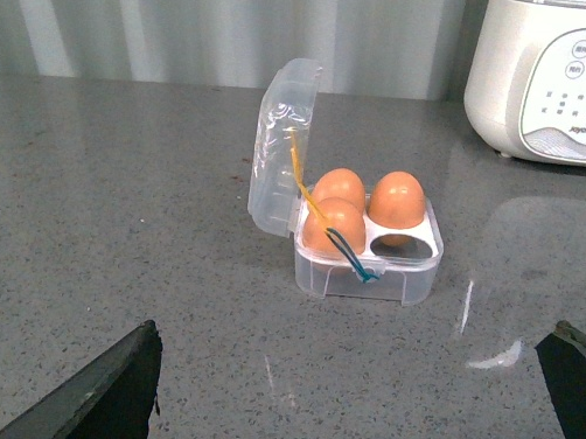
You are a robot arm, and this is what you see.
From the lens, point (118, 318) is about 29.6cm away.
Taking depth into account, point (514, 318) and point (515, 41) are 31.9cm apart.
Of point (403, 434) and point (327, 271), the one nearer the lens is point (403, 434).
